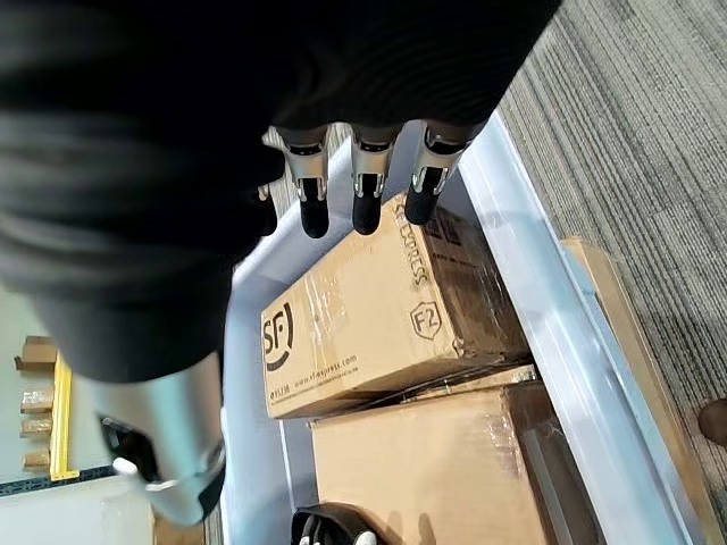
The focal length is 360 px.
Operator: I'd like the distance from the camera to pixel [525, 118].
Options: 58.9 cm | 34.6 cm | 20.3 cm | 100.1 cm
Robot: 58.9 cm
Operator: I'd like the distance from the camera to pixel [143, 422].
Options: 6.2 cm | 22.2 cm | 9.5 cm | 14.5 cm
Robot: 6.2 cm
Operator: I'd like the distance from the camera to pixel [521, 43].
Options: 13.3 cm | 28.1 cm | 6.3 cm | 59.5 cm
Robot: 6.3 cm
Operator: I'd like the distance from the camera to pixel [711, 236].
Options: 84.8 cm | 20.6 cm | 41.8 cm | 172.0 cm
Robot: 41.8 cm
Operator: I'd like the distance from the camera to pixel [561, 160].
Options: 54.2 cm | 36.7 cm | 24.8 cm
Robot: 54.2 cm
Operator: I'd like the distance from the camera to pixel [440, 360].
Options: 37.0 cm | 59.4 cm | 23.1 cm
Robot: 23.1 cm
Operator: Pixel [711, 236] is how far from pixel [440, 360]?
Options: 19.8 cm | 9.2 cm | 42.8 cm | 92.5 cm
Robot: 42.8 cm
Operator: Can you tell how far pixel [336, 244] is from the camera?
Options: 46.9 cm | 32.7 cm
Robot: 32.7 cm
